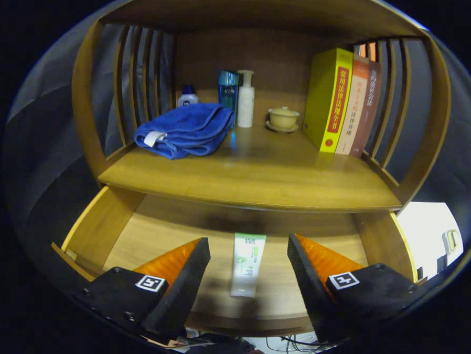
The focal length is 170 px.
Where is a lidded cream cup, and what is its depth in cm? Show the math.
Pixel: (283, 120)
Opposite edges: (267, 118), (297, 121)
Size in pixels = sqrt((297 - 267)**2 + (121 - 118)**2) = 30 px
Physical size ~ 8.5 cm
Depth = focal length * physical size / size in pixels = 170 * 8.5 / 30 = 48.2 cm
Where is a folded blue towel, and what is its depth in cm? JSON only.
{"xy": [186, 129], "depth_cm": 29.8}
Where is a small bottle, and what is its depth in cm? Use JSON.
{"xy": [188, 97], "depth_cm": 45.4}
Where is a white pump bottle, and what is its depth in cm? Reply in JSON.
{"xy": [246, 99], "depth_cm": 45.0}
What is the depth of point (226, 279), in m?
0.228
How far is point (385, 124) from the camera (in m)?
0.279
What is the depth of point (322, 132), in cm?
37.2
